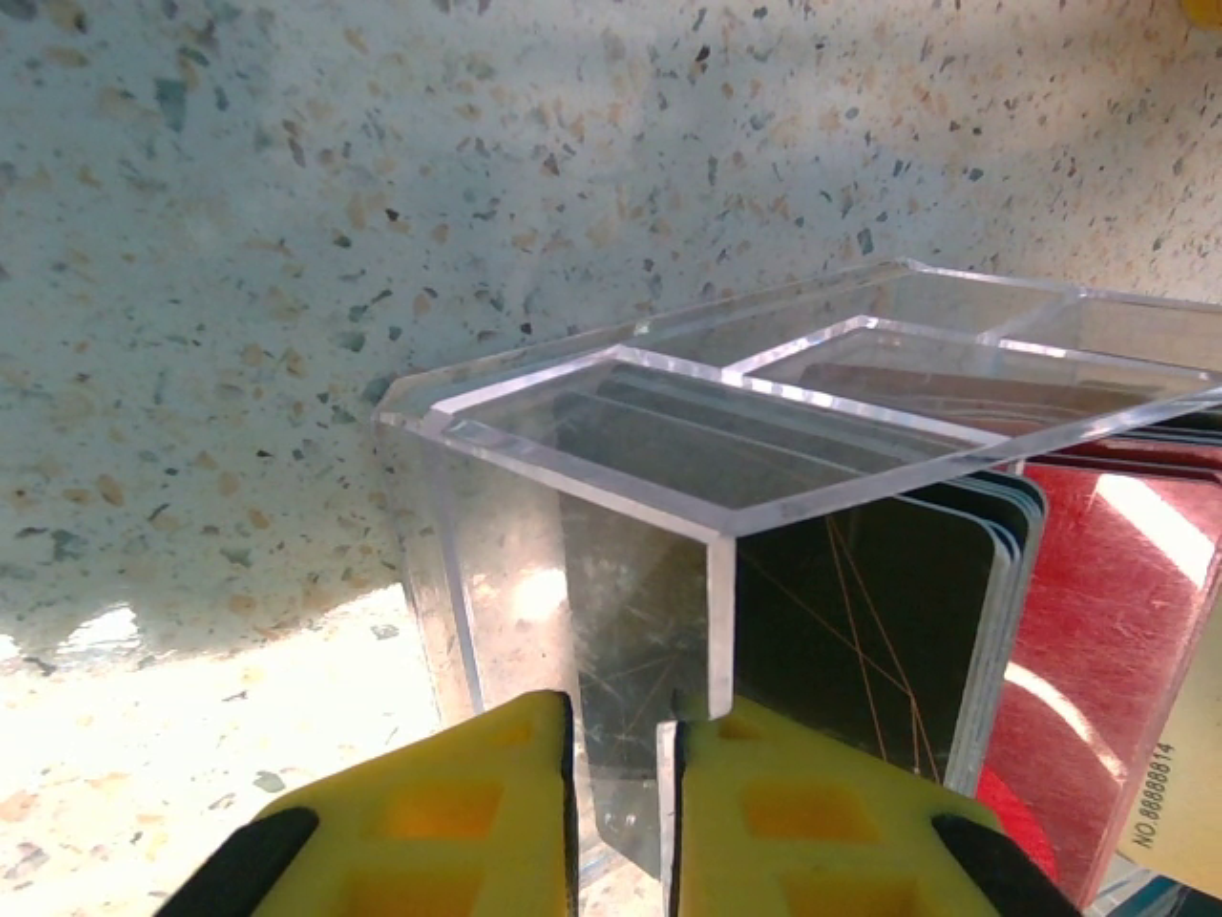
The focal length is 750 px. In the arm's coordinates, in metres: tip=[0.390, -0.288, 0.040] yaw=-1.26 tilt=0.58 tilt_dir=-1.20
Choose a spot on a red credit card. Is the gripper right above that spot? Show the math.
Red credit card: pixel (1127, 568)
Where the gripper would land: (621, 730)
Gap right in the picture ~ 0.052 m
Gap up in the picture ~ 0.022 m
Picture right, in the arm's axes = (cos(yaw), sin(yaw)) = (cos(-1.26), sin(-1.26)) = (0.306, -0.952)
Picture up, in the arm's axes = (-sin(yaw), cos(yaw)) = (0.952, 0.306)
Move = gap right * picture right + gap up * picture up = 0.052 * (0.306, -0.952) + 0.022 * (0.952, 0.306) = (0.037, -0.043) m
New position = tip + move = (0.390, -0.288) + (0.037, -0.043) = (0.427, -0.331) m
Length of the move = sqrt(0.037**2 + (-0.043)**2) = 0.057 m
Lined up (within 0.02 m)? 0.057 >= 0.02, so no
